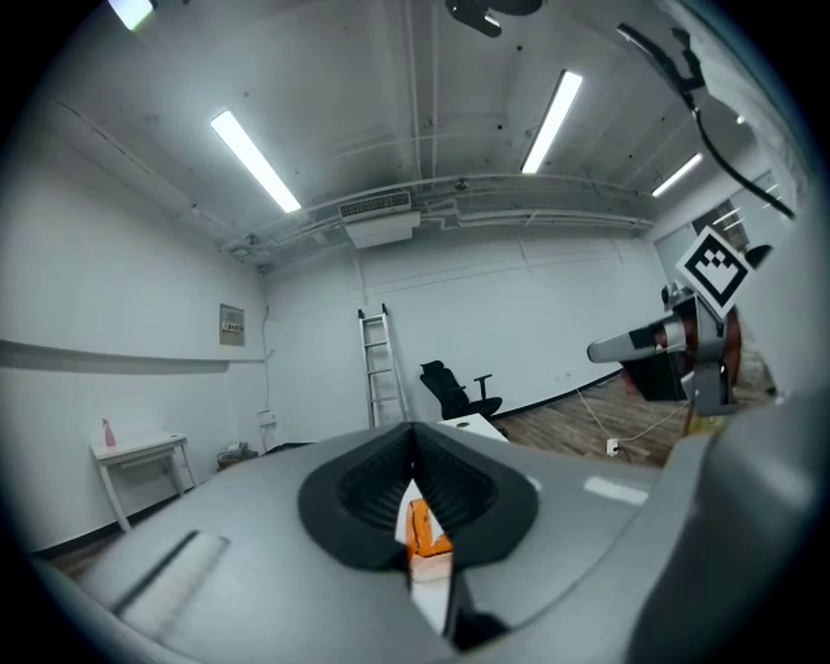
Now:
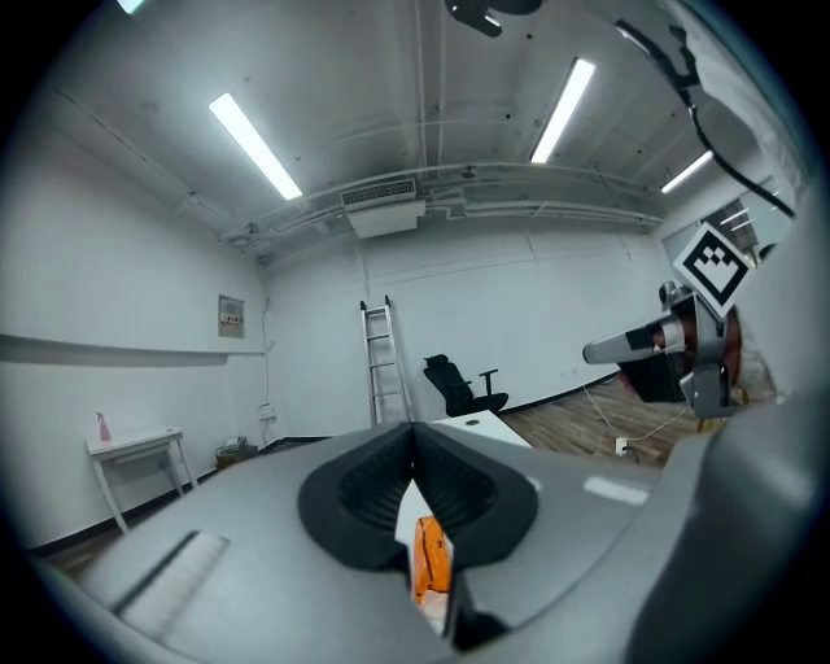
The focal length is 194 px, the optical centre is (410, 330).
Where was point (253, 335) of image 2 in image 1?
[253, 343]
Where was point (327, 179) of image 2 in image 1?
[325, 192]
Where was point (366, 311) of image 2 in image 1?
[364, 319]
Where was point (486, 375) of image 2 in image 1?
[481, 380]
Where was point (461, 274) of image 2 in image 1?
[455, 282]
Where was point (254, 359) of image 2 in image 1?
[255, 367]
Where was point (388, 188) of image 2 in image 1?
[384, 201]
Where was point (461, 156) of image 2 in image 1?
[454, 168]
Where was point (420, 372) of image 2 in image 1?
[417, 378]
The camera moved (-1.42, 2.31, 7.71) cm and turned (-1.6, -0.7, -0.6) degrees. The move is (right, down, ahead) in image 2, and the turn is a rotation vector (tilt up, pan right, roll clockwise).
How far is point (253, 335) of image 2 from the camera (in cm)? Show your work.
In image 1: (253, 343)
Lens distortion: too large to triangulate
Depth ≈ 223.6 cm
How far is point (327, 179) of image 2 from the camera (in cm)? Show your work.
In image 1: (325, 192)
Lens distortion: too large to triangulate
Depth ≈ 186.1 cm
